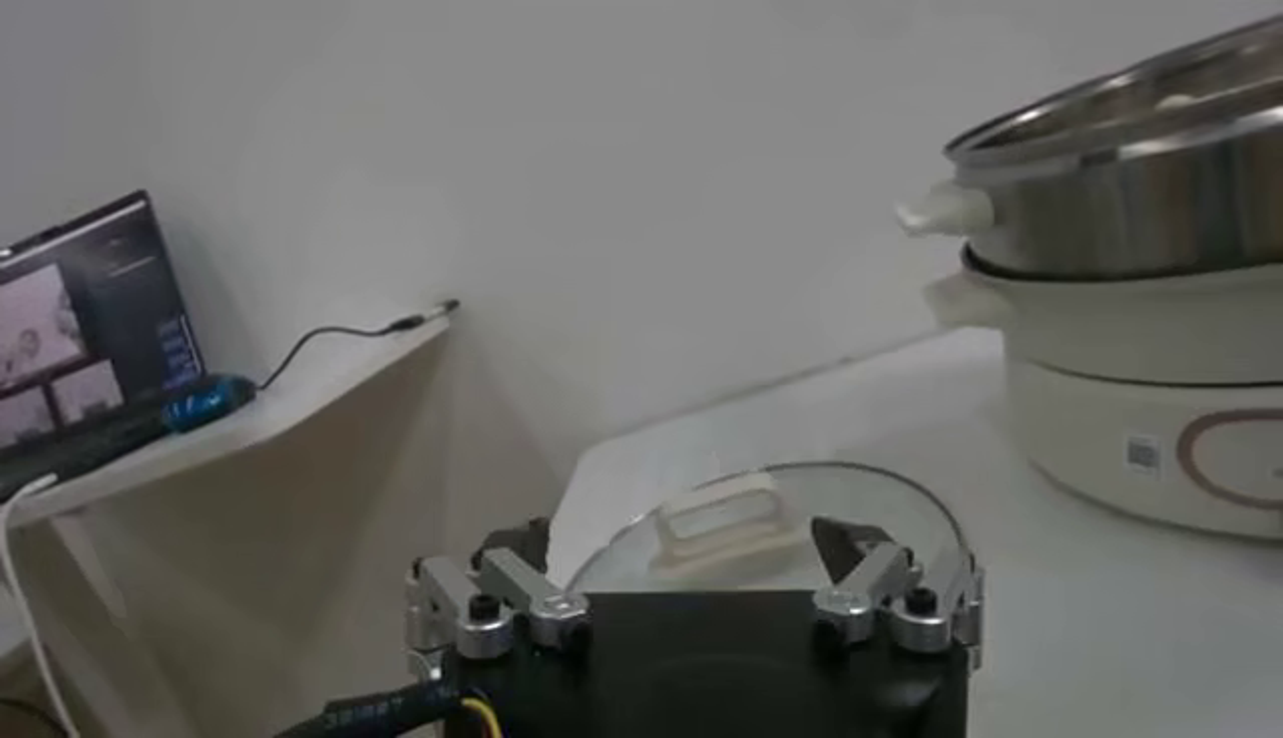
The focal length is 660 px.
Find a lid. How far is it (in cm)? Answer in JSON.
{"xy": [742, 534], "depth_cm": 42.8}
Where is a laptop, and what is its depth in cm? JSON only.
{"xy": [101, 353], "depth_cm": 79.4}
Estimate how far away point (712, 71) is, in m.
0.669
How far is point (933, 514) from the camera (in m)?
0.435
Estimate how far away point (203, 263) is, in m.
0.798
